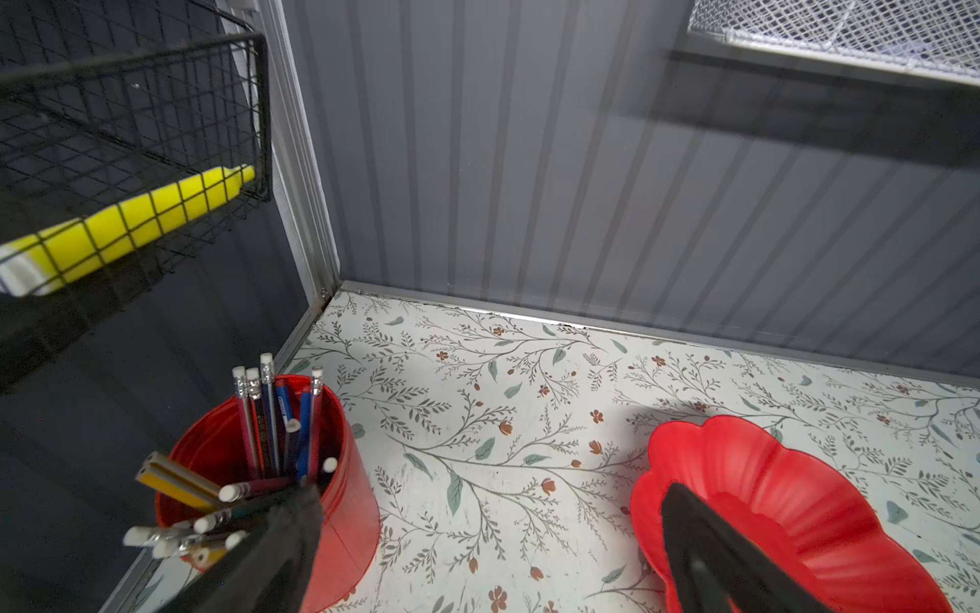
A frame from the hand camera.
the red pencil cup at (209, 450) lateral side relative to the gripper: Left
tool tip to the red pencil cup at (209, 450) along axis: 10.8 cm
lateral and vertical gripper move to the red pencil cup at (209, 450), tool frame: 18.8 cm to the left; 9.8 cm down
